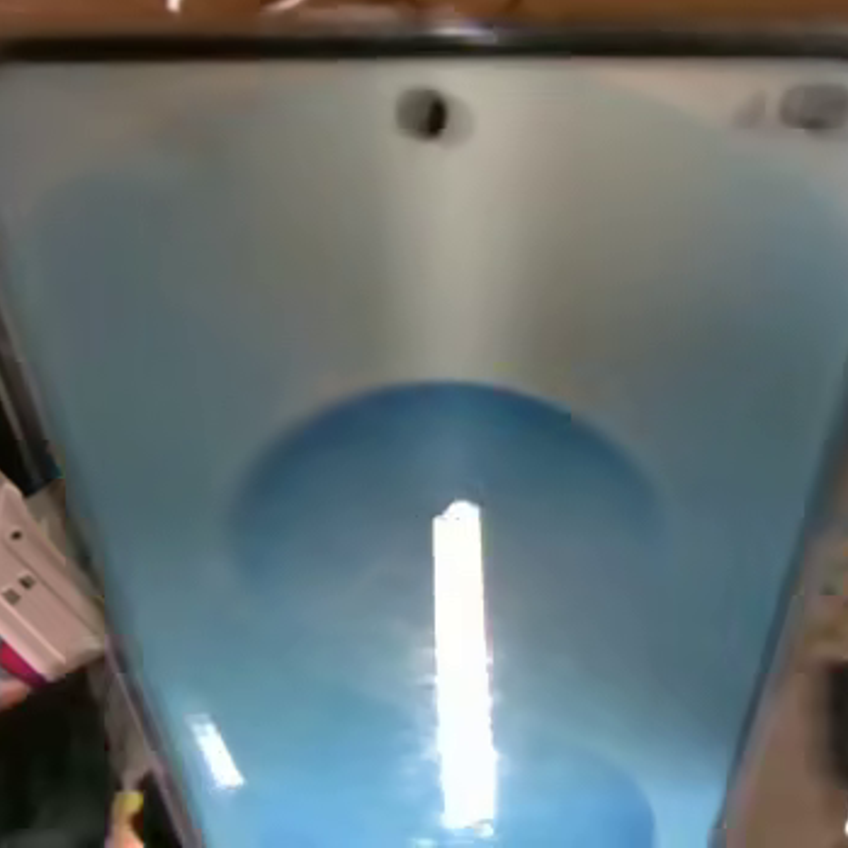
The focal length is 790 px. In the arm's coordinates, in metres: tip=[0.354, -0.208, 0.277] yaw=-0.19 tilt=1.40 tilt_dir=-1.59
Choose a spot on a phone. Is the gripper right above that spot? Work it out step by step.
Phone: pixel (443, 389)
Going straight down, the gripper lands at: (480, 684)
Offset right in the image: about 0.023 m (as if seen from straight overhead; perspective puts the point's pixel left of the landing spot)
Offset up in the image: about 0.011 m
Image right, in the arm's axes = (cos(yaw), sin(yaw)) = (cos(-0.19), sin(-0.19)) = (0.982, -0.189)
Image up, in the arm's axes = (-sin(yaw), cos(yaw)) = (0.189, 0.982)
Move = offset right * image right + offset up * image up = 0.023 * (0.982, -0.189) + 0.011 * (0.189, 0.982) = (0.025, 0.006) m
Goal = tip + move = (0.354, -0.208) + (0.025, 0.006) = (0.379, -0.202) m
Distance to move = sqrt(0.025^2 + 0.006^2) = 0.026 m
Lined up (within 0.02 m)? 0.026 >= 0.02, so no
